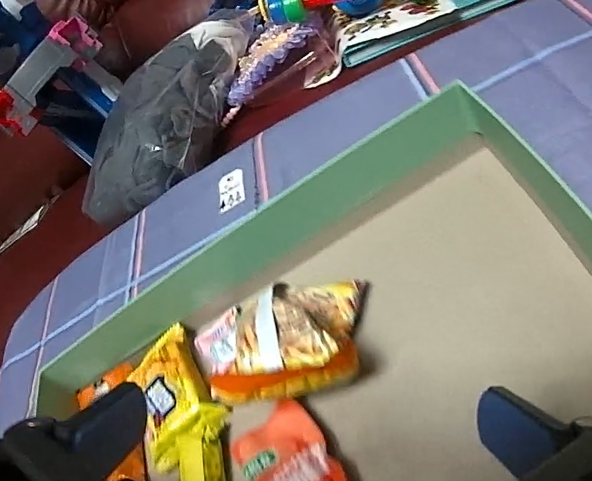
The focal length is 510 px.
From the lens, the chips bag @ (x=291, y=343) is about 0.24 m away.
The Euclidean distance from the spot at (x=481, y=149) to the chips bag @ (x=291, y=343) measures 0.18 m.
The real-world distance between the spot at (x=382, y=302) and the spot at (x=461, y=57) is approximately 0.22 m.
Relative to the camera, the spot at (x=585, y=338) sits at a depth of 0.21 m.
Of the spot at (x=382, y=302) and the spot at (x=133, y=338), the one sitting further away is the spot at (x=133, y=338).
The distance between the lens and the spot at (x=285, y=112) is 0.57 m.
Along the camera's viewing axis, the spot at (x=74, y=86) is 0.66 m out.
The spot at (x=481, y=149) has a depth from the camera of 0.31 m.
